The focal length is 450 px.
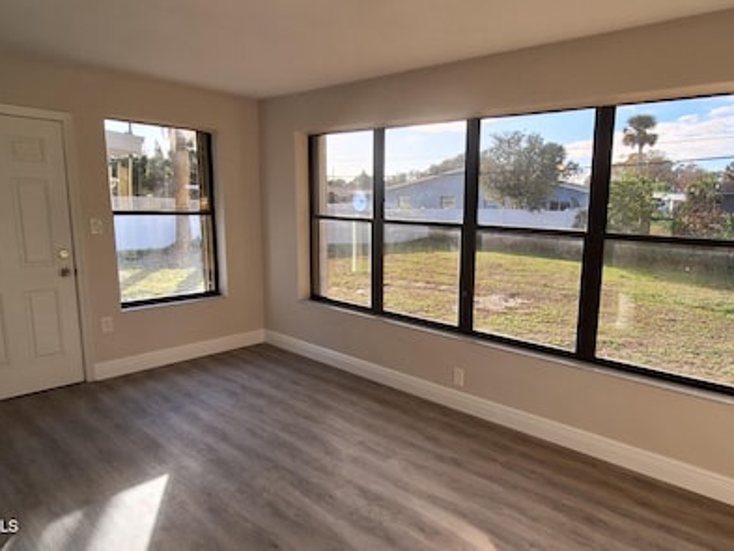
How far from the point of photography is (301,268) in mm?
4424

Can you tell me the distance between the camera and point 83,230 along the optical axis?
12.6 feet

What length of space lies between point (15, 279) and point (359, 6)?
3.10 meters

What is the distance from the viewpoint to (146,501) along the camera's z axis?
239 centimetres

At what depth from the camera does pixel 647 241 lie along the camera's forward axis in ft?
7.42

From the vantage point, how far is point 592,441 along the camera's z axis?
2482mm

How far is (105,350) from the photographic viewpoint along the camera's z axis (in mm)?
4046

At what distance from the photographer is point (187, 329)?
4466mm

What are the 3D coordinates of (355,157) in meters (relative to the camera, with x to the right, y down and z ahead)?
(-0.06, -1.01, 3.96)

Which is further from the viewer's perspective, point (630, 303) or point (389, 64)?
point (389, 64)

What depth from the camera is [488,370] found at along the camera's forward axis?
2.98m

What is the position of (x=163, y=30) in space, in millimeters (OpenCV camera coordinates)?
(-1084, -1349, 2722)

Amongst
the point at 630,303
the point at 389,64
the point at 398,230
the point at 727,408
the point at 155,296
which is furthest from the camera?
the point at 155,296

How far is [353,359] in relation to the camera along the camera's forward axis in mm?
3954

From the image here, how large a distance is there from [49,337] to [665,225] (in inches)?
169

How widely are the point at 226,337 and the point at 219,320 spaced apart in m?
0.19

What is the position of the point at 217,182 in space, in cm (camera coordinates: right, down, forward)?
(-132, -86, 447)

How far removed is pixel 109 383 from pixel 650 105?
168 inches

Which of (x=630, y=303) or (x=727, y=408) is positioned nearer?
(x=727, y=408)

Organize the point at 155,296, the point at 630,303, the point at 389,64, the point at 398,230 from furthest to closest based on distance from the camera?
the point at 155,296 > the point at 398,230 > the point at 389,64 > the point at 630,303

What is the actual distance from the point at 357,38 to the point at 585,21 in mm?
1231

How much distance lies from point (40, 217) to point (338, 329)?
2281 millimetres

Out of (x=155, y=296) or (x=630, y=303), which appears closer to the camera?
(x=630, y=303)
